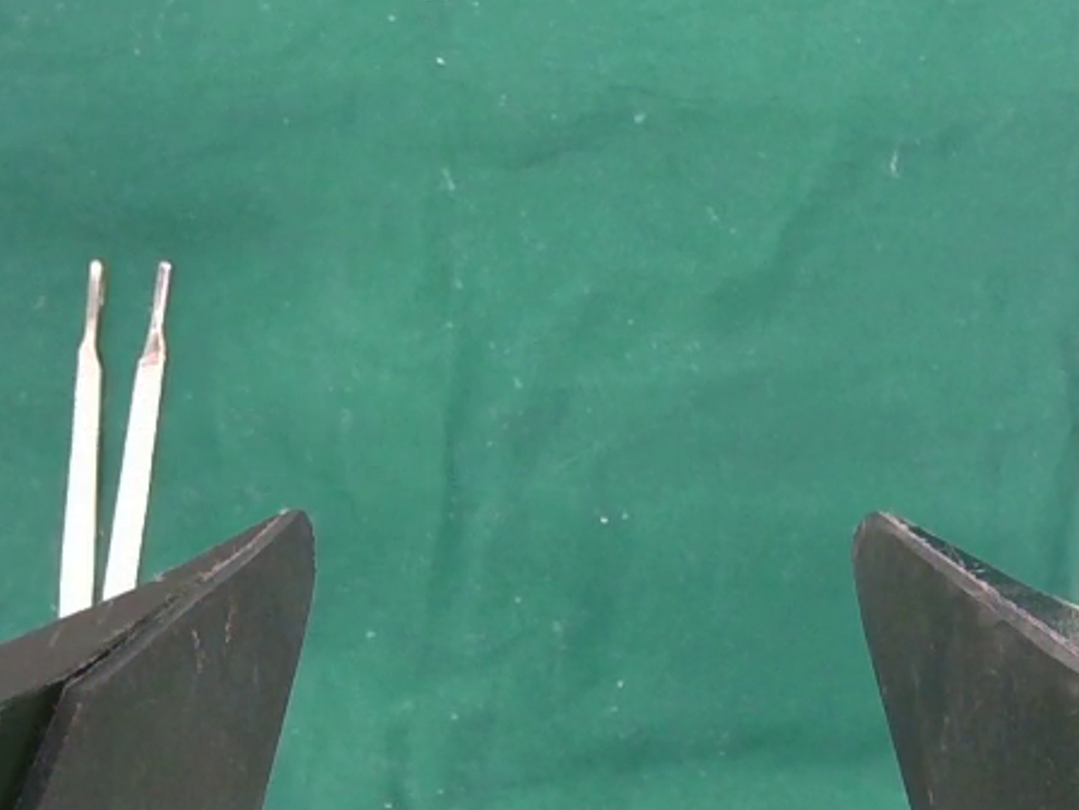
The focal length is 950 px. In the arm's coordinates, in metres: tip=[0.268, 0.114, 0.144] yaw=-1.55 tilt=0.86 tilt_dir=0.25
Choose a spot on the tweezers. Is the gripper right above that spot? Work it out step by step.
Tweezers: at (126, 539)
Spot straight below the gripper: (701, 465)
Offset right in the picture ≈ -0.197 m
Offset up in the picture ≈ -0.029 m
Picture right, in the arm's axes = (cos(yaw), sin(yaw)) = (cos(-1.55), sin(-1.55)) = (0.021, -1.000)
Picture up, in the arm's axes = (-sin(yaw), cos(yaw)) = (1.000, 0.021)
Move = offset right * picture right + offset up * picture up = -0.197 * (0.021, -1.000) + (-0.029) * (1.000, 0.021) = (-0.033, 0.196) m
New position = tip + move = (0.268, 0.114) + (-0.033, 0.196) = (0.235, 0.310) m
Distance to move = sqrt((-0.033)^2 + 0.196^2) = 0.199 m
Lined up (within 0.02 m)? 0.199 >= 0.02, so no
